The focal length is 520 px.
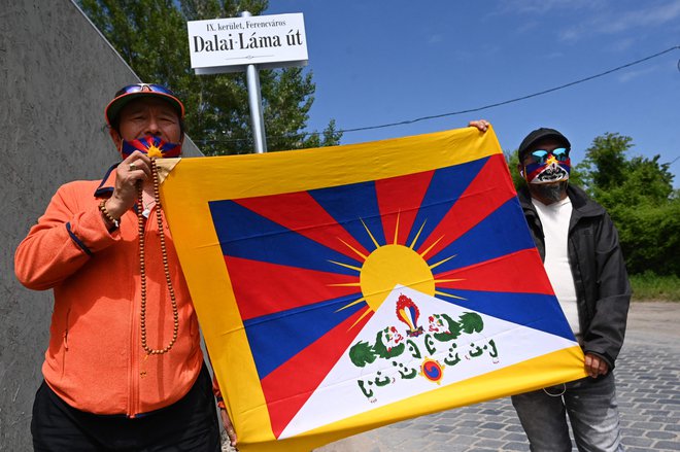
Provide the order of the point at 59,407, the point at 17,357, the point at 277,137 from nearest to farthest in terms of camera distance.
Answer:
the point at 59,407 → the point at 17,357 → the point at 277,137

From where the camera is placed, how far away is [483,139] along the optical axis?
3006mm

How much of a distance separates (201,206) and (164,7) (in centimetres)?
1793

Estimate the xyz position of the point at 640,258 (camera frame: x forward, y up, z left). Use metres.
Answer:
(16.78, -1.06, -9.70)

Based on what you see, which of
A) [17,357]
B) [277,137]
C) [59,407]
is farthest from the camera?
[277,137]

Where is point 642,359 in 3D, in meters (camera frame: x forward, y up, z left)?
(7.35, -1.89, -4.28)

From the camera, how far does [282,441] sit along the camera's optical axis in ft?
7.63

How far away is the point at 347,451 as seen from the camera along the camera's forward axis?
4.71 meters

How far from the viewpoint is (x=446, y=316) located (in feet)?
8.95

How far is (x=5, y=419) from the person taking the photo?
2.46 m

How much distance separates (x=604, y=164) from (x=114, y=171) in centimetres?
2223

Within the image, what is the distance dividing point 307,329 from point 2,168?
68.1 inches

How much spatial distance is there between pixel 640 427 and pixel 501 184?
9.77 ft

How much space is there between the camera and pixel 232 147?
62.3ft

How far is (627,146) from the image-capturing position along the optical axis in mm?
20844

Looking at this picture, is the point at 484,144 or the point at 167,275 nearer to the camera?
the point at 167,275

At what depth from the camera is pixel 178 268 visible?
2145mm

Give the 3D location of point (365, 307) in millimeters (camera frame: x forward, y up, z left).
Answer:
(2641, -414, -128)

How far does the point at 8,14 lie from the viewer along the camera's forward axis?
2758 millimetres

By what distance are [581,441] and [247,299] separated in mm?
1847

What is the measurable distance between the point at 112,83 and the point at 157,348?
10.5 ft

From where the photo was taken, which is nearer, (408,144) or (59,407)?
(59,407)

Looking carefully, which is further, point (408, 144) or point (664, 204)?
point (664, 204)
